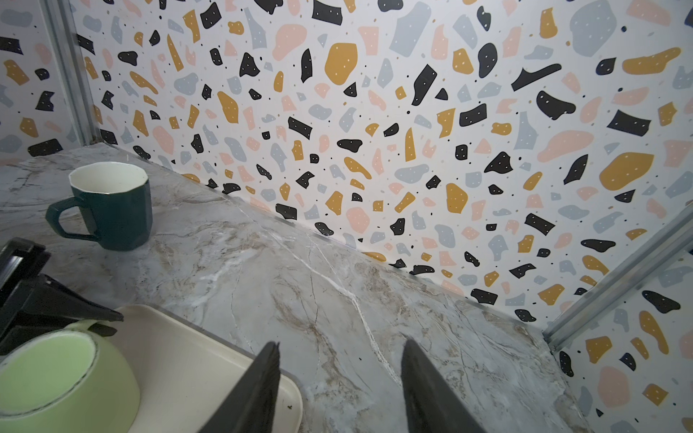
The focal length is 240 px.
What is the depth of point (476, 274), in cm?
54.6
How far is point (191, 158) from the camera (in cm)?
59.5
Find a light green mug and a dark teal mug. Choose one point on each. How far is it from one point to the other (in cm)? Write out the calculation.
Light green mug: at (68, 384), depth ≈ 19.0 cm
Dark teal mug: at (112, 197), depth ≈ 32.5 cm
Offset across the image ≈ 17.3 cm
Depth offset = 32.5 - 19.0 = 13.5 cm
Total distance = √(offset across the image² + depth offset²) = √(17.3² + 13.5²) = 21.9 cm
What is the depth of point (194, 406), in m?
0.267
